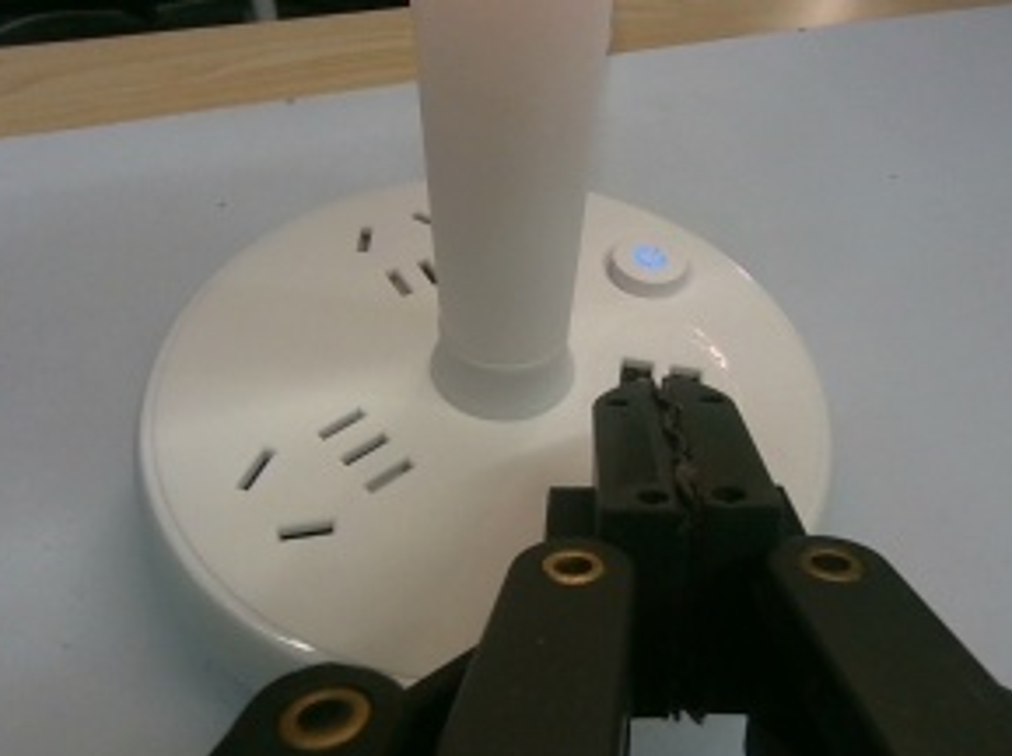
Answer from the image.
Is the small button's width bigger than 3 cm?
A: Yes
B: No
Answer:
B
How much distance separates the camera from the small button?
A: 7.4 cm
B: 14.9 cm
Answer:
B
